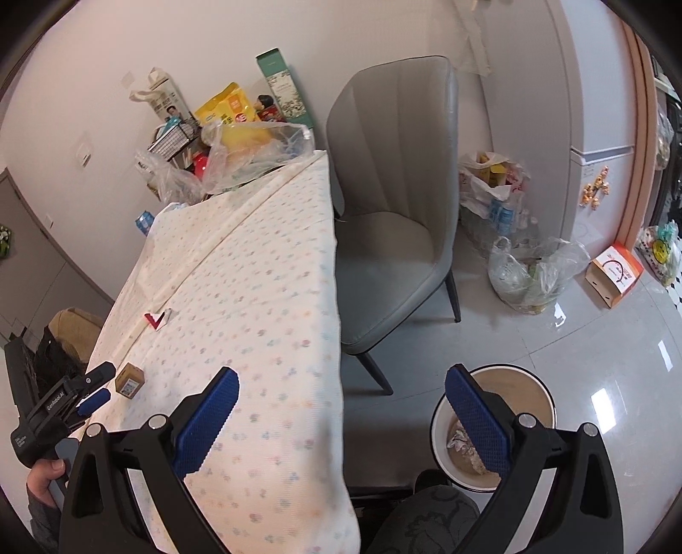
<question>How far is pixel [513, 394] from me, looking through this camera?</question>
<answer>Around 44.9 cm.</answer>
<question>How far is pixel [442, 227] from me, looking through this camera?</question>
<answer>Around 54.3 cm.</answer>
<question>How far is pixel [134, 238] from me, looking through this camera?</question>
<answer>Around 113.0 cm.</answer>
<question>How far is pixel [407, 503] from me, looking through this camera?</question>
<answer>Around 27.1 cm.</answer>
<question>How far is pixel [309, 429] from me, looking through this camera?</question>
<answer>Around 17.5 cm.</answer>
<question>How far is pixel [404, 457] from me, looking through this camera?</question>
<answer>Around 71.5 cm.</answer>
